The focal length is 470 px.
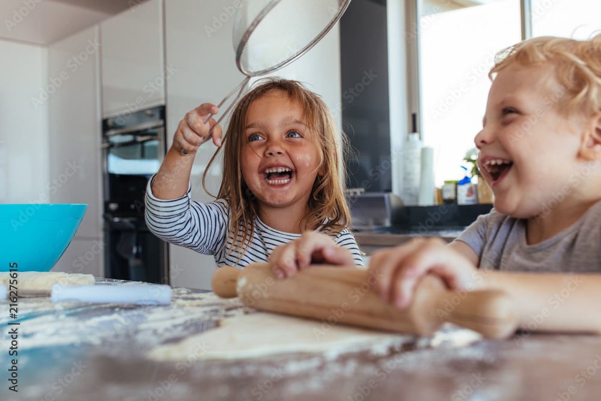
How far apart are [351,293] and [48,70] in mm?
3690

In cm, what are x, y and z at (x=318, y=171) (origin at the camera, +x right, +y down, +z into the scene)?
(5, -8, 124)

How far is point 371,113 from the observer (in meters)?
2.27

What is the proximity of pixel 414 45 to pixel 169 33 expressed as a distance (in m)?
1.26

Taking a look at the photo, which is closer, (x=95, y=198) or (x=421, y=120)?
(x=421, y=120)

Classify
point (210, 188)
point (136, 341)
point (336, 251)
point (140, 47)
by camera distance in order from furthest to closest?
point (140, 47) → point (210, 188) → point (336, 251) → point (136, 341)

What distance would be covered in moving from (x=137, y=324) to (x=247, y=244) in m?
0.64

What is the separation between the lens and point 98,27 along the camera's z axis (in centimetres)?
291

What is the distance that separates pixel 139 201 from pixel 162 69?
2.39 ft

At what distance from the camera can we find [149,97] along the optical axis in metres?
2.60

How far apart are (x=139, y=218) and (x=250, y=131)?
164 centimetres

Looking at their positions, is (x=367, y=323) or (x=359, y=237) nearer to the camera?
(x=367, y=323)

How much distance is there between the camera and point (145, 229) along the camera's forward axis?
2.50 metres

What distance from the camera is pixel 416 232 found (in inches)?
69.9

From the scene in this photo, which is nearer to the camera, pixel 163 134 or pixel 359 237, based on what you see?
pixel 359 237

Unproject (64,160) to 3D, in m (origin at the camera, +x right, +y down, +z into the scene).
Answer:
(-1.63, -0.28, 3.29)

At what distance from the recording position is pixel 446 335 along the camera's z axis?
1.36 feet

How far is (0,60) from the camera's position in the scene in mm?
3354

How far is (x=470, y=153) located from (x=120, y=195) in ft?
6.36

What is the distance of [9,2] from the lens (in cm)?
295

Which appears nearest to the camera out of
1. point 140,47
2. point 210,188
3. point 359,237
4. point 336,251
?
point 336,251

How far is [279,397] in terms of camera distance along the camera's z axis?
283mm

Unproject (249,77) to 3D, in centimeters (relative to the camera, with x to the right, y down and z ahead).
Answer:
(-10, -23, 89)
